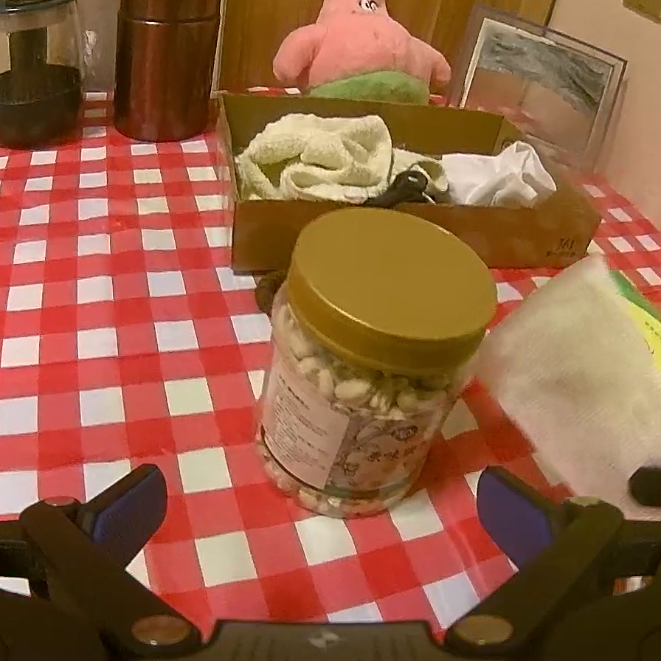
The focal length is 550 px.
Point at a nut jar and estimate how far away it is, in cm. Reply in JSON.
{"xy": [383, 306], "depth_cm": 21.6}
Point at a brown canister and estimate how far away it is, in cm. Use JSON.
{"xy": [167, 36], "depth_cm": 48.0}
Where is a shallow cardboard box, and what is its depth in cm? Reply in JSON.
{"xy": [552, 232], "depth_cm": 46.4}
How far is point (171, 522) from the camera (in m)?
0.273
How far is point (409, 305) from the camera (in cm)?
22.0
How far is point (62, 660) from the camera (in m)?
0.050
